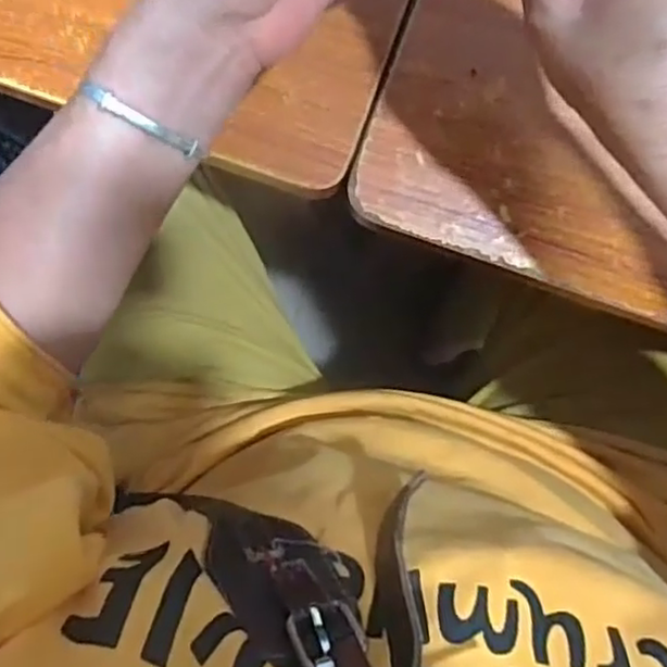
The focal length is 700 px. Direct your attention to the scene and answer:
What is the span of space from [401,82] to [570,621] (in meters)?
0.260

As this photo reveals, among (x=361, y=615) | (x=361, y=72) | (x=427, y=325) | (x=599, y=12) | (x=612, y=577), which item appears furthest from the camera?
(x=427, y=325)

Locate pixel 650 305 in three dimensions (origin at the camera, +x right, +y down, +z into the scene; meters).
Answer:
(0.158, -0.017, 0.376)

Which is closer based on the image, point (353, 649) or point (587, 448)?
point (353, 649)

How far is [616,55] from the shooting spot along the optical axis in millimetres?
231

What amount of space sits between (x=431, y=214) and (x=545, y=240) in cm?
5.9

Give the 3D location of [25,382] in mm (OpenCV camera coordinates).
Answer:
(-133, 20, 288)

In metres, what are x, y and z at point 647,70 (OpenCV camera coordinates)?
(0.101, -0.087, 0.231)

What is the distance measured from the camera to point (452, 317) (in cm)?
84.5

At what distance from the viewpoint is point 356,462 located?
13.88 inches

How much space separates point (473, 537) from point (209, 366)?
224mm

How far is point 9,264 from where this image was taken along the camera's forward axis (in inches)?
10.64

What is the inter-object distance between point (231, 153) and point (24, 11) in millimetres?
153

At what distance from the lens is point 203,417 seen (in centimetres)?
45.0

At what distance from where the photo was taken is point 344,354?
920 mm

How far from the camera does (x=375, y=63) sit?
36.8 cm

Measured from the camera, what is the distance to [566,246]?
1.229ft

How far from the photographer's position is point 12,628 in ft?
0.624

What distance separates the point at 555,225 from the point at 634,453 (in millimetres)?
160

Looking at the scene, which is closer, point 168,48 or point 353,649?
point 353,649

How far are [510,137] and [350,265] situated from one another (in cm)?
51.8

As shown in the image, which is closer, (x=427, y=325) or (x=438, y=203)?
(x=438, y=203)

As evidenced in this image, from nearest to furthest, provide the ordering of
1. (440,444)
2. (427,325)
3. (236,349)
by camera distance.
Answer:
1. (440,444)
2. (236,349)
3. (427,325)
